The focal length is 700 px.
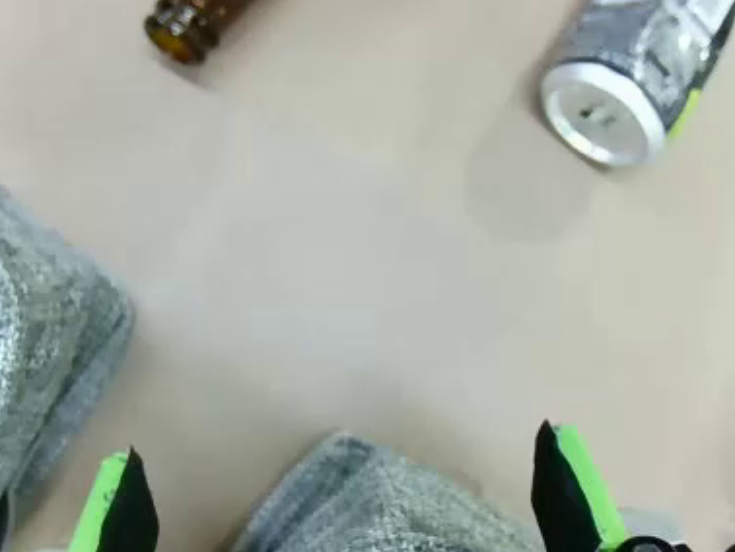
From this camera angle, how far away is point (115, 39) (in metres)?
0.250

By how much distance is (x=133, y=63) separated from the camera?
25.0 cm

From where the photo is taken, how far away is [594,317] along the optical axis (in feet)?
0.902

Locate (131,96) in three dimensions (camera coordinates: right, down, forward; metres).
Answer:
(-0.087, -0.068, 0.249)

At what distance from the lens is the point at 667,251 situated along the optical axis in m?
0.286

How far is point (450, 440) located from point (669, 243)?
0.128 metres

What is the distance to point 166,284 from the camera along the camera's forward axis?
24.3 centimetres

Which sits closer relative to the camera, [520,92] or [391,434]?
[391,434]

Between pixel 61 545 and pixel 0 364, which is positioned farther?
pixel 61 545

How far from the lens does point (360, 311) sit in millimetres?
256

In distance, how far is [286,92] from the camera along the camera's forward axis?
0.855 feet

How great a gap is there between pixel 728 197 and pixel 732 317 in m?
0.055

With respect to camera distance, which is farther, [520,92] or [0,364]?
[520,92]

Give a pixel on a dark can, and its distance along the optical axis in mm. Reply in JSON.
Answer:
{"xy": [644, 14], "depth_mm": 251}

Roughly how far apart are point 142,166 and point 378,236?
9.0 cm

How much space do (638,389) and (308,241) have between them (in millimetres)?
147

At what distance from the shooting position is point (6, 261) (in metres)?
0.134

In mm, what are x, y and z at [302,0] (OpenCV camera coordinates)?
(-25, -109, 267)
